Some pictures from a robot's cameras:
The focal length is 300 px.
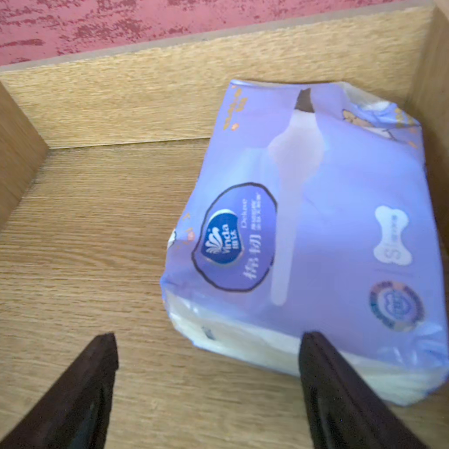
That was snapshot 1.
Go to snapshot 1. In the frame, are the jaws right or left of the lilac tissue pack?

left

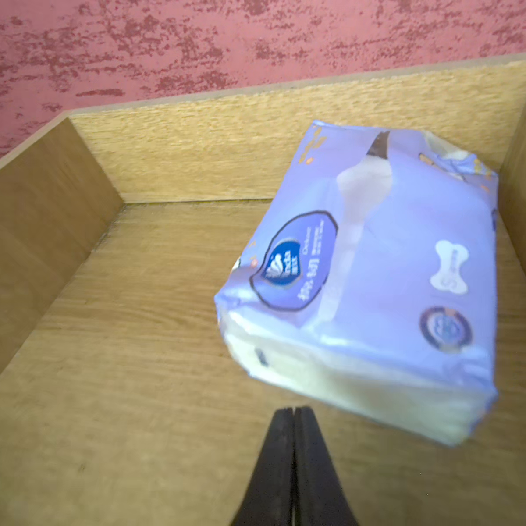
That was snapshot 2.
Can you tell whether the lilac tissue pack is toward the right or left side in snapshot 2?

right

